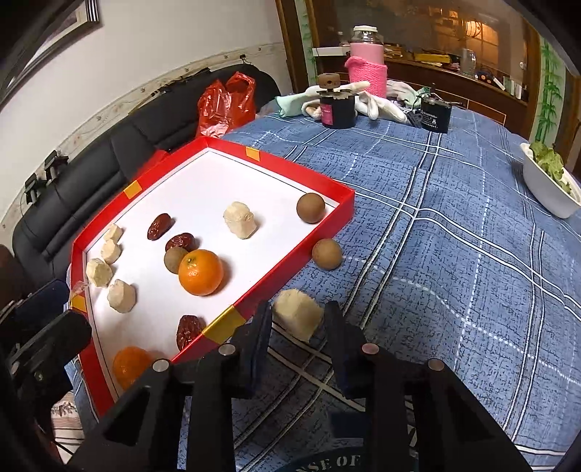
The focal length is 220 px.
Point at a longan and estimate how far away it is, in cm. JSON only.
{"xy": [327, 254], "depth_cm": 14.6}
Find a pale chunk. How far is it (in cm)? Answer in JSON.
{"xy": [296, 314], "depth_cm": 10.9}
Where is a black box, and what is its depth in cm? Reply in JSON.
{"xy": [434, 114], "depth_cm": 26.5}
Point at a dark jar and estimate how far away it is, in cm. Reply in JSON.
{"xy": [336, 105], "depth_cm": 27.9}
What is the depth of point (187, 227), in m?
0.202
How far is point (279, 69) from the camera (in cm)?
128.6
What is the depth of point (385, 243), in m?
0.162
